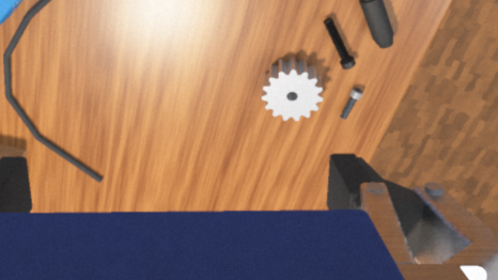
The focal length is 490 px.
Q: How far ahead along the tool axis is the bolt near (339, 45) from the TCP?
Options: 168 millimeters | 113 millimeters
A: 168 millimeters
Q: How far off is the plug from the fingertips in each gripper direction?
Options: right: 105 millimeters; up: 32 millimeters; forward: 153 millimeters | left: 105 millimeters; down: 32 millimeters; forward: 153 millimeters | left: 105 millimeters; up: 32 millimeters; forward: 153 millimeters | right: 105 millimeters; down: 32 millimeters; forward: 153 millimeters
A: right: 105 millimeters; up: 32 millimeters; forward: 153 millimeters
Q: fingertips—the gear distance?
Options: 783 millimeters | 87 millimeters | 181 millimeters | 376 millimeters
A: 181 millimeters
